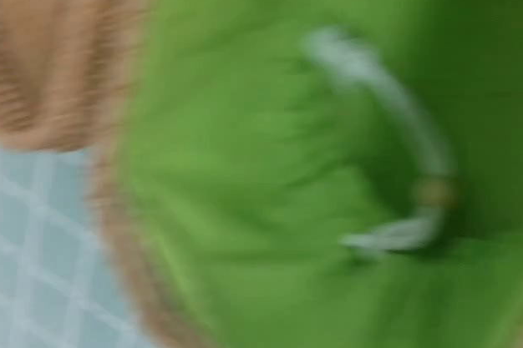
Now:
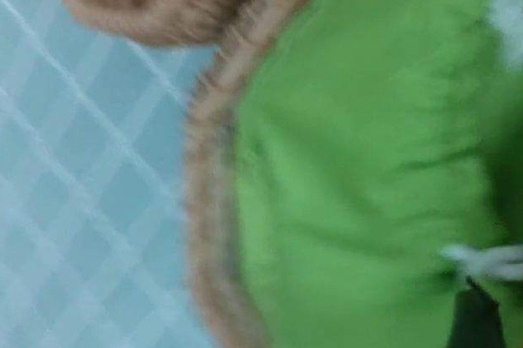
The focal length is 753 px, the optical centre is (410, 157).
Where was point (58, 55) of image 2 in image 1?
[14, 180]
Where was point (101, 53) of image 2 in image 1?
[45, 167]
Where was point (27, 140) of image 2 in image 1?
[13, 259]
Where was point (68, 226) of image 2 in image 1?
[70, 319]
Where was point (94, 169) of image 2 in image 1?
[74, 265]
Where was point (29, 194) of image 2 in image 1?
[30, 303]
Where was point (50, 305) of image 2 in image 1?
out of view
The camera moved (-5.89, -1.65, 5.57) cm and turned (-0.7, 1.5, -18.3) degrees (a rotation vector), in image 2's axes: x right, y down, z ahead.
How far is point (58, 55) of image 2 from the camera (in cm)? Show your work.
In image 1: (14, 180)
Lens distortion: small
Without the rotation = (14, 180) rotated by (0.7, -1.5, 18.3) degrees = (3, 41)
Parallax in x = 3 - 58 = -55 px
Pixels from centre = 3 - 410 = -407 px
Depth = (focal length * move right - pixels from centre * move ahead) / parallax = (753 * (-5.89) - (-407) * 5.57) / (-55) = (-4435.17 - (-2266.99)) / (-55) = -2168.18 / (-55) = 39.4 cm
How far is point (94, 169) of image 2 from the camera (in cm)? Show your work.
In image 1: (74, 265)
Lens distortion: small
Without the rotation = (74, 265) rotated by (0.7, -1.5, 18.3) degrees = (35, 142)
Parallax in x = 35 - 94 = -59 px
Pixels from centre = 35 - 410 = -375 px
Depth = (focal length * move right - pixels from centre * move ahead) / parallax = (753 * (-5.89) - (-375) * 5.57) / (-59) = (-4435.17 - (-2088.75)) / (-59) = -2346.42 / (-59) = 39.8 cm
